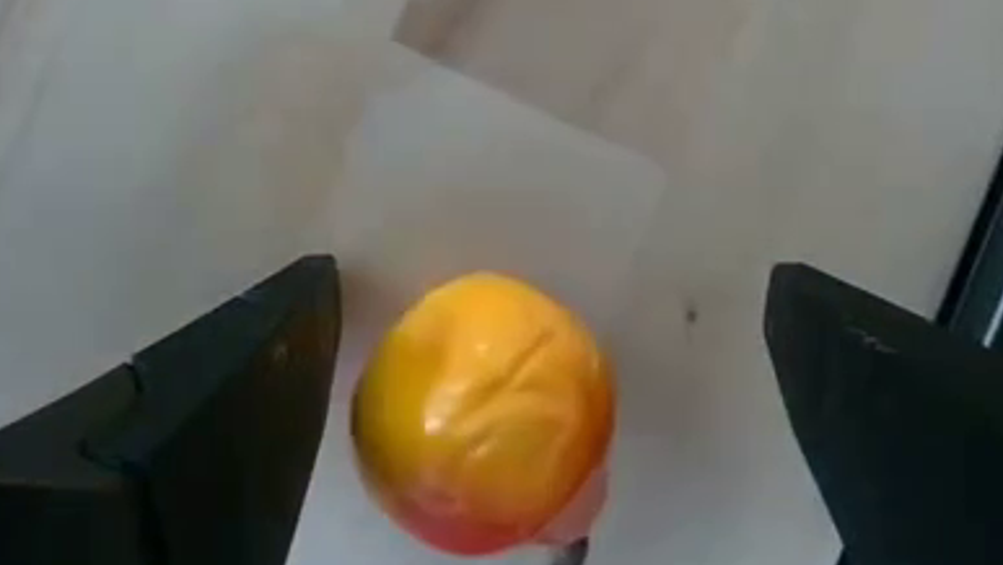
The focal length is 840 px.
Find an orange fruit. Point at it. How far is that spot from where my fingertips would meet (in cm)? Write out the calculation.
Where the fingertips would meet: pixel (549, 309), depth: about 11.0 cm
Orange fruit: pixel (485, 410), depth: about 8.9 cm
Ahead = object depth - fingertip depth = 8.9 - 11.0 = -2.1 cm
Right of the fingertips: about -0.9 cm
Down from the fingertips: about 0.7 cm
Distance = sqrt(ahead^2 + right^2 + down^2) = sqrt((-2.1)^2 + (-0.9)^2 + 0.7^2) = 2.4 cm
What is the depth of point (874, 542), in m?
0.082
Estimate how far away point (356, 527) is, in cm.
11.1
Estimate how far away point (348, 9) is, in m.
0.105
